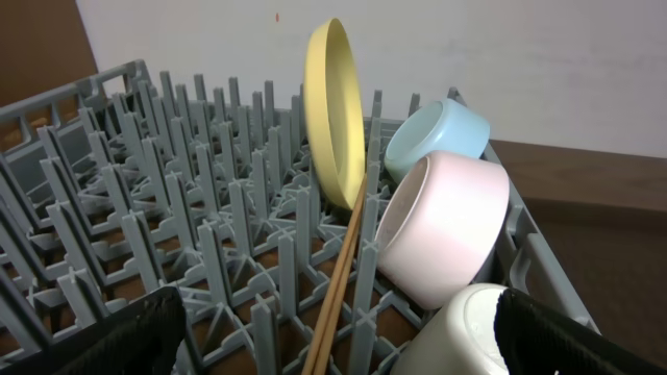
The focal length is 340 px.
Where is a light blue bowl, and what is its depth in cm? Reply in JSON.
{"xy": [438, 135], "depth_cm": 31.7}
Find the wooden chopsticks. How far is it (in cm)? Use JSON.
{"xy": [339, 286], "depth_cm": 26.9}
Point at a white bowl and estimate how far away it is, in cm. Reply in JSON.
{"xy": [443, 229], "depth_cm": 20.5}
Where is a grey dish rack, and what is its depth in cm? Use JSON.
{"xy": [156, 208], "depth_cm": 35.6}
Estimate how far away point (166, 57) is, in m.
0.59
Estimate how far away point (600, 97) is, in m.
0.53
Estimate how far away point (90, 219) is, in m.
0.34
